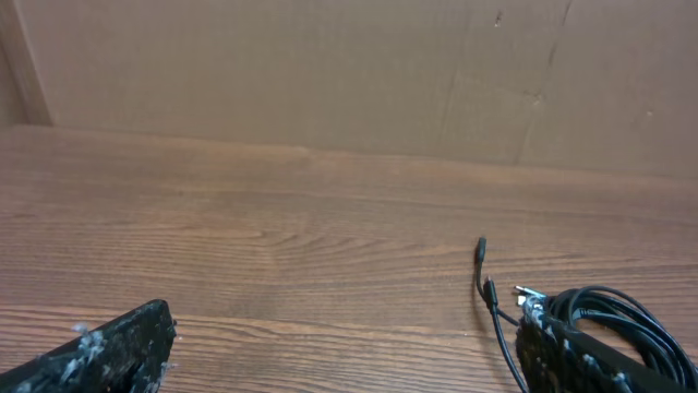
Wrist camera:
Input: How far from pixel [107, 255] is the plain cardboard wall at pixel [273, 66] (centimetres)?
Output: I'd say 36.0 cm.
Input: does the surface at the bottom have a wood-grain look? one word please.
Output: yes
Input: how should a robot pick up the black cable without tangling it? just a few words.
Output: grip the coiled bundle and lift gently
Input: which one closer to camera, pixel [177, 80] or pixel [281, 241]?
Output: Pixel [281, 241], it seems.
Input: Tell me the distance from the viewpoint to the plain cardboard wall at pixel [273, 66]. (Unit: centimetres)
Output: It's 56.0 cm away.
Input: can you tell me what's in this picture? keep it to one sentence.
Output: a coiled black cable lies on a brown wood-grain surface in front of a plain brownish wall, with two dark, scuffed gripper fingers poking in at the bottom.
